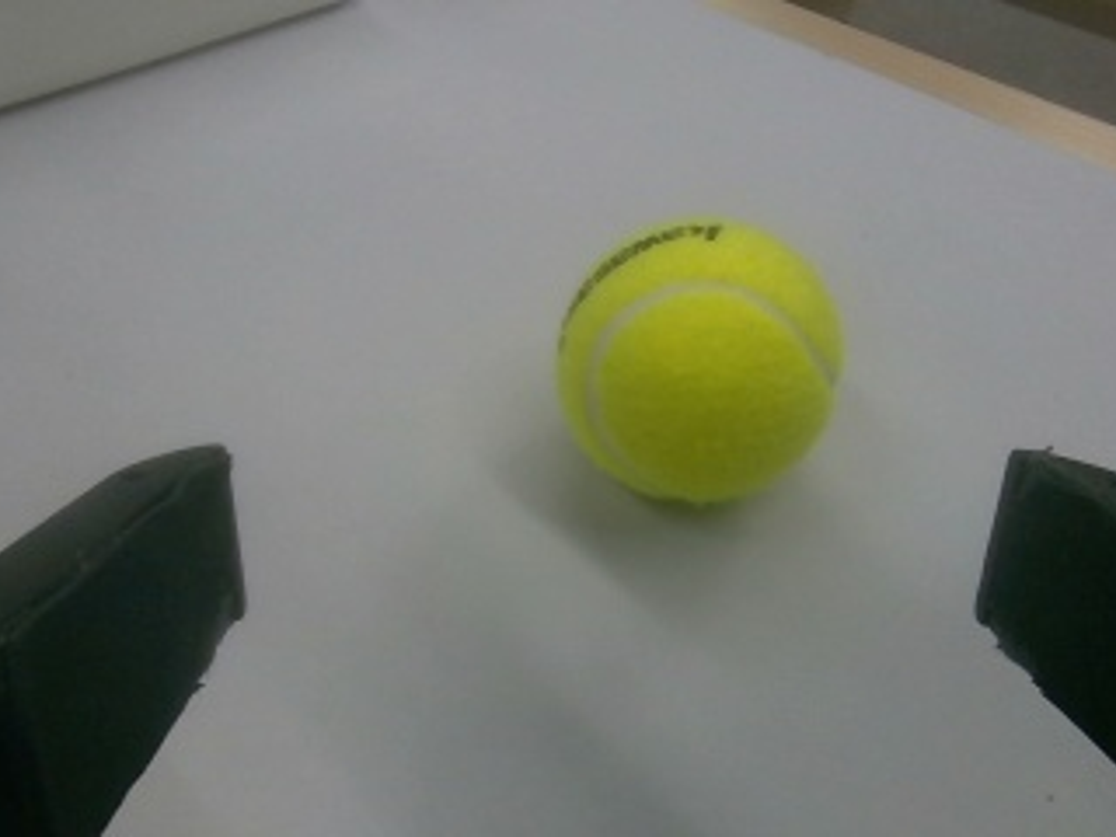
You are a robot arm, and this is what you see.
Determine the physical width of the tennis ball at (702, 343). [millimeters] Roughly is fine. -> 62 millimeters
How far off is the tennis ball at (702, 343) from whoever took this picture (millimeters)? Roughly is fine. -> 156 millimeters
